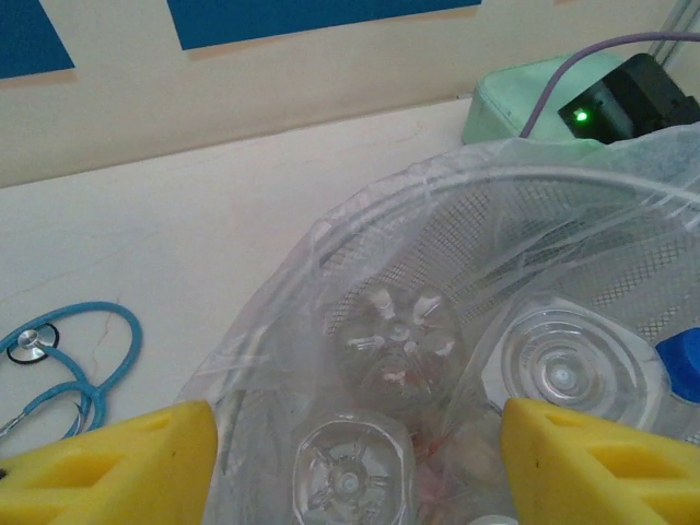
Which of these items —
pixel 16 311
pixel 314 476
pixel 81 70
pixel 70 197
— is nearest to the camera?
pixel 314 476

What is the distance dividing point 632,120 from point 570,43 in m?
0.50

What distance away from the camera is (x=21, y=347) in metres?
0.43

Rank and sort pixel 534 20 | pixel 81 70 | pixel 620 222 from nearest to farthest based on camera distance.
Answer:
pixel 620 222
pixel 81 70
pixel 534 20

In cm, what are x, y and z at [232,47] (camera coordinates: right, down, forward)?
(-15.1, -27.3, 54.4)

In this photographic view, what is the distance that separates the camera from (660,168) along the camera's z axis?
0.598 ft

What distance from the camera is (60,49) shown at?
1.586 feet

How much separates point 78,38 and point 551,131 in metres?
0.56

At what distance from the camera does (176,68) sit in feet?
1.77

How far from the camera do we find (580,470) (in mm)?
63

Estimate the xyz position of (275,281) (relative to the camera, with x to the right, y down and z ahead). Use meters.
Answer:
(-0.027, 0.007, 0.152)

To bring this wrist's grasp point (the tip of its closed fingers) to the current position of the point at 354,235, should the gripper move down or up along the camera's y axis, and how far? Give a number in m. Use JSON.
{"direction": "up", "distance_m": 0.045}

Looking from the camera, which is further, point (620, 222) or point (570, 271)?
point (570, 271)

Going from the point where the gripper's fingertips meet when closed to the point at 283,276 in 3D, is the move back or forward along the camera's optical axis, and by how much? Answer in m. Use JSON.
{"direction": "forward", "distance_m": 0.060}

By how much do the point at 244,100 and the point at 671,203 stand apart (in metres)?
0.55

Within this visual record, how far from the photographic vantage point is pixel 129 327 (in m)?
0.45

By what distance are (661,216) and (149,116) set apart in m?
0.59

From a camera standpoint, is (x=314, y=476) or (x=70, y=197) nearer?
(x=314, y=476)

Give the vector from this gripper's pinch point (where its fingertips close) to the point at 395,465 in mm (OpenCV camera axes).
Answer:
(17, 48, 80)

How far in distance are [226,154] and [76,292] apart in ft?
0.86

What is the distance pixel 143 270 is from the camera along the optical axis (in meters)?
0.49

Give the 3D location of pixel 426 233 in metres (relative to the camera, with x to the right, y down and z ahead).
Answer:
(0.033, -0.012, 0.186)

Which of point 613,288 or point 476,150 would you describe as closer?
point 476,150

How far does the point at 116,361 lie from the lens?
0.43m

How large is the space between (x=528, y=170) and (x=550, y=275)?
6.8cm

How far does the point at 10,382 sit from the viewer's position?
413 mm

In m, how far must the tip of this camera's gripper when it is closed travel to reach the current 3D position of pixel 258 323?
0.06
